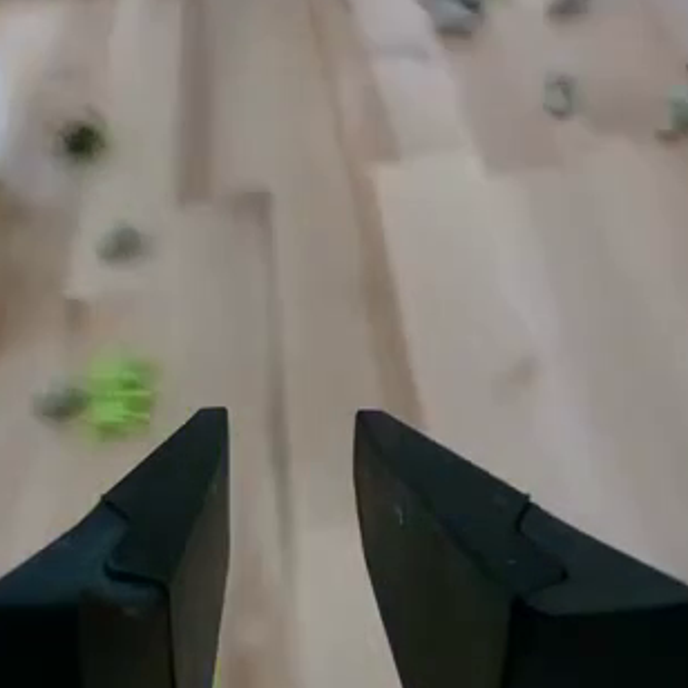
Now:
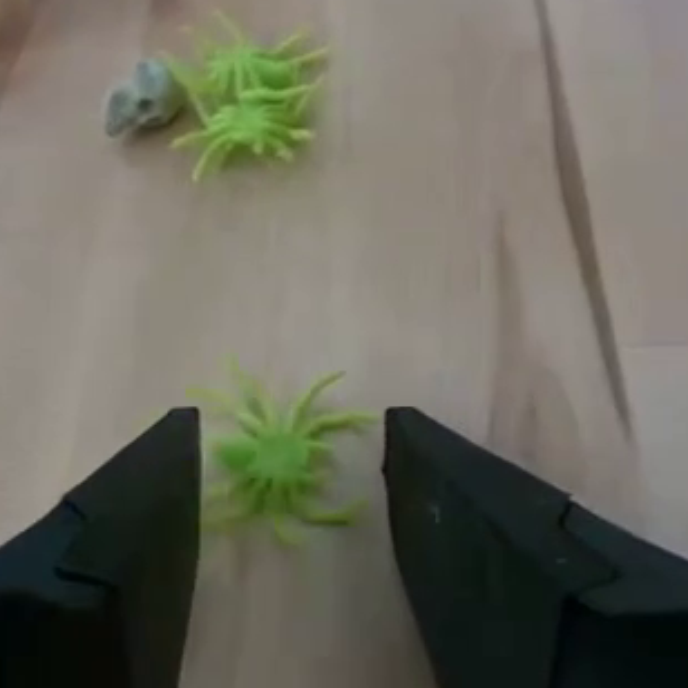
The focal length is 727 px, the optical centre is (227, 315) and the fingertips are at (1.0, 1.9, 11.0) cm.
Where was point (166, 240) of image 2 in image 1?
[69, 482]
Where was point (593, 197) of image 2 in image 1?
[288, 447]
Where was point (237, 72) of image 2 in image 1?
[111, 380]
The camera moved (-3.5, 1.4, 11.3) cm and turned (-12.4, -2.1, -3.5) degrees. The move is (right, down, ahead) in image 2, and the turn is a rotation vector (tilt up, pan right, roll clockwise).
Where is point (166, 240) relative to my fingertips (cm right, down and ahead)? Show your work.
Match in image 1: (69, 482)
Lens distortion: small
With the camera's turn undone = (69, 482) rotated by (12.4, 2.1, 3.5) degrees = (95, 313)
Parallax in y = 313 − 240 = 73 px
Pixels from centre = 313 − 315 = -2 px
Depth = (focal length × move down − pixels from centre × move ahead) / parallax = (727 × 1.4 − (-2) × 11.3) / 73 = (1017.8 − (-22.6)) / 73 = 1040.4 / 73 = 14.3 cm
Right of the camera = (x − centre x) × depth / focal length = (166 − 227) × 14.3 / 727 = -1.2 cm
Down from the camera = (y − centre y) × depth / focal length = (240 − 315) × 14.3 / 727 = -1.5 cm
Offset = (right, down, depth) − fingertips = (-1.2, -1.5, 14.3) − (1.0, 1.9, 11.0) = (-2.2, -3.4, 3.3) cm
Between the fingers? no
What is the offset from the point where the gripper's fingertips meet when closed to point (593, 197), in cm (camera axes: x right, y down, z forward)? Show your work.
Match in image 1: (288, 447)
Lens distortion: small
With the camera's turn undone = (288, 447) rotated by (12.4, 2.1, 3.5) degrees = (311, 293)
Parallax in x = 311 − 593 = -282 px
Pixels from centre = 311 − 227 = 84 px
Depth = (focal length × move right − pixels from centre × move ahead) / parallax = (727 × (-3.5) − 84 × 11.3) / (-282) = (-2544.5 − 949.2) / (-282) = -3493.7 / (-282) = 12.4 cm
Right of the camera = (x − centre x) × depth / focal length = (593 − 227) × 12.4 / 727 = 6.2 cm
Down from the camera = (y − centre y) × depth / focal length = (197 − 315) × 12.4 / 727 = -2.0 cm
Offset = (right, down, depth) − fingertips = (6.2, -2.0, 12.4) − (1.0, 1.9, 11.0) = (5.2, -3.9, 1.4) cm
Between the fingers? no
